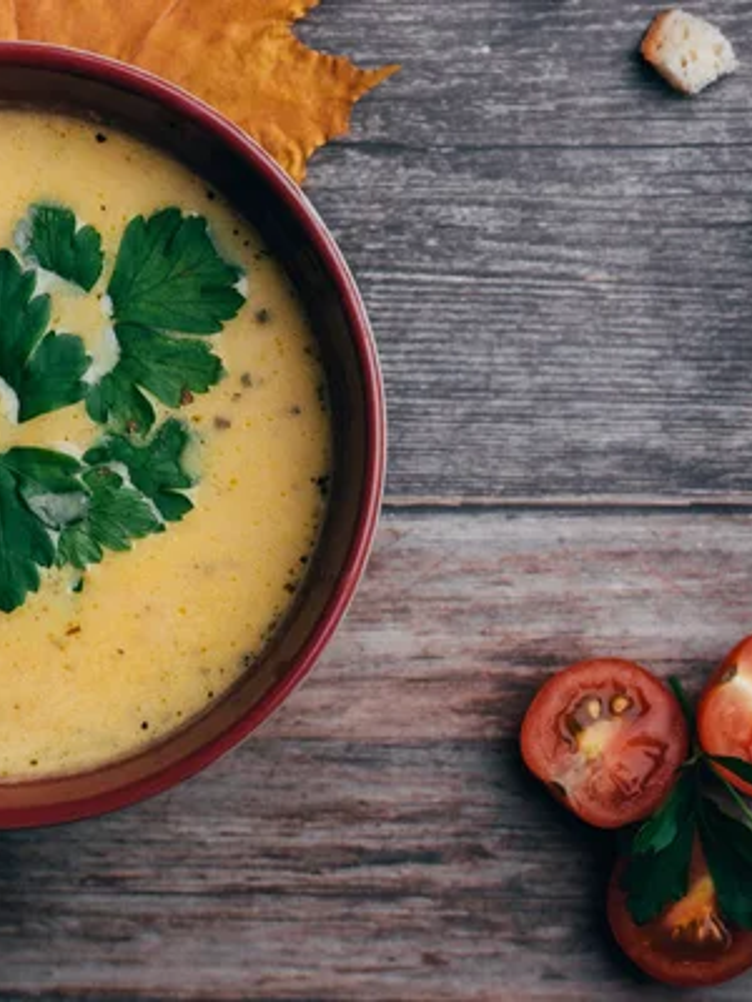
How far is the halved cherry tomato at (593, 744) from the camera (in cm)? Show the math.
Edge pixels: (603, 657), (603, 828)
Real span ≈ 3.3 cm
Apparent span = 828 − 657 = 171 px
Focal length ≈ 2850 px
Depth = focal length × real span ÷ apparent span = 2850 × 3.3 ÷ 171 = 55.0 cm
